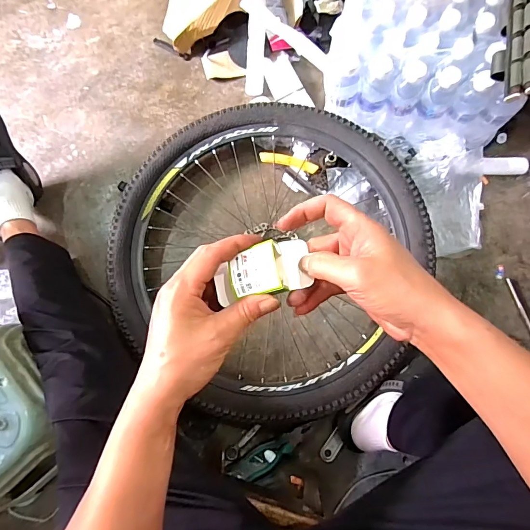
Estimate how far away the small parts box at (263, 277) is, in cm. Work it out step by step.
Edges: (214, 276), (308, 253)
Real size across the view ≈ 8.6 cm
Size in the image = √((308 - 214)² + (276 - 253)²) = 97 px
Focal length ≈ 380 px
Distance from the camera = focal length · real size / size in the image = 380 · 8.6 / 97 = 33.7 cm
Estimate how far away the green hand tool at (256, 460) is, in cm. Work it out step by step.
Edges: (238, 479), (288, 441)
Real size across the view ≈ 12.5 cm
Size in the image = √((288 - 238)² + (479 - 441)²) = 63 px
Distance from the camera = focal length · real size / size in the image = 380 · 12.5 / 63 = 75.4 cm
